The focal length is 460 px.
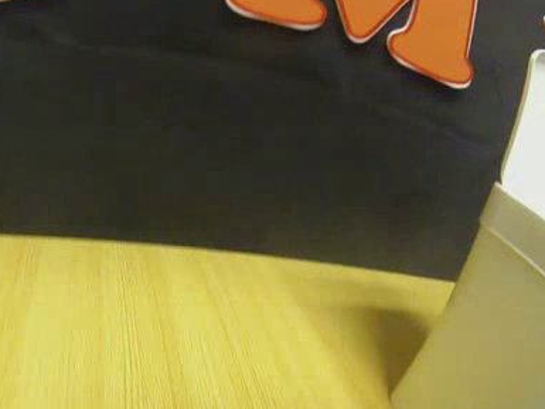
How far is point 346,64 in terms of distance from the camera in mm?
562

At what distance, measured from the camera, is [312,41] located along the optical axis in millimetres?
554

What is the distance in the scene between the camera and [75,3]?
46.5cm

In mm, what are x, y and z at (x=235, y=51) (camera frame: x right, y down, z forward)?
(-24, -222, 566)

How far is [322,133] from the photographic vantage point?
62.2cm

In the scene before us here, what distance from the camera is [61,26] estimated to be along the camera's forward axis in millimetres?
471

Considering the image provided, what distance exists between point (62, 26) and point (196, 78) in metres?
0.17

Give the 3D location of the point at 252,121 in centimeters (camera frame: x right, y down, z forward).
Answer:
(-1.8, -12.5, 61.1)

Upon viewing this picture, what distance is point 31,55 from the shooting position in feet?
1.55

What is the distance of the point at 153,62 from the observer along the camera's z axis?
53.1cm

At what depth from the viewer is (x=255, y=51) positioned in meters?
0.57

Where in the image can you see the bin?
[523,375]

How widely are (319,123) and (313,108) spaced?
0.081 feet
